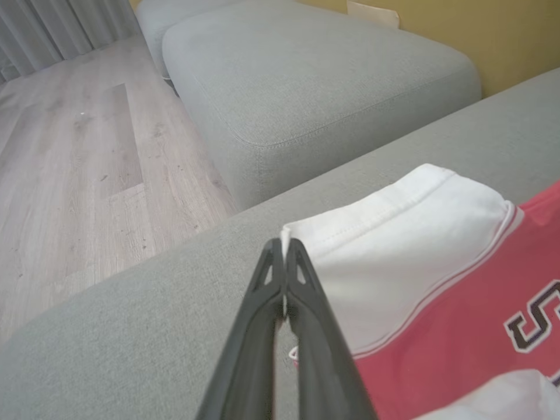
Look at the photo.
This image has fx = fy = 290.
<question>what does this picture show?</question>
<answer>a gripper is holding the edge of a red and white garment lying on a grey sofa.</answer>
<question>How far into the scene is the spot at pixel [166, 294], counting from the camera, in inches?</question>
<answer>11.0 inches.</answer>
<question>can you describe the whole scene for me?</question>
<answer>a dark gripper reaches in from the bottom and pinches the white part of a red and white garment spread on a grey upholstered seat. another grey cushioned section sits behind it, with a yellowish surface at the top right. on the left there's a pale wood-look floor and a grey curtain in the corner.</answer>
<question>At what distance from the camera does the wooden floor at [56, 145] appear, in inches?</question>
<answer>56.8 inches.</answer>
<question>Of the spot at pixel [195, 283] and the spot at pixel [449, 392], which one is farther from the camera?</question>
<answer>The spot at pixel [195, 283].</answer>
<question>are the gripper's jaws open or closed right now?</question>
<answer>closed on the fabric</answer>
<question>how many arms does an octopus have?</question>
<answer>an octopus has eight arms.</answer>
